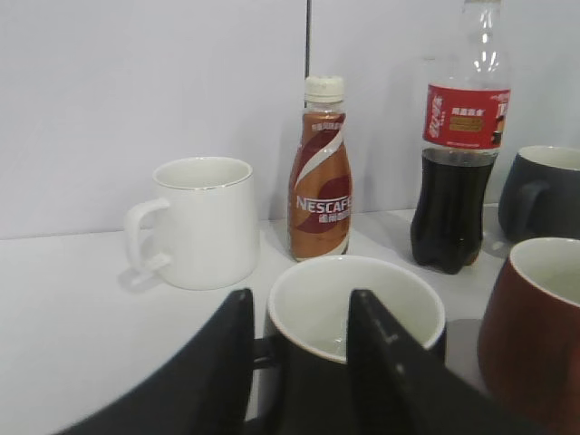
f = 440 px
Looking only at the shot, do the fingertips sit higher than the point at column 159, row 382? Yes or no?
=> yes
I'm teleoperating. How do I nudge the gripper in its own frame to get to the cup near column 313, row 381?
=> right: 0.6cm; down: 5.2cm; forward: 3.8cm
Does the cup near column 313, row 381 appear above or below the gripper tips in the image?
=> below
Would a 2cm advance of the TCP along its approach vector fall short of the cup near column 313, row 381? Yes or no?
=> yes
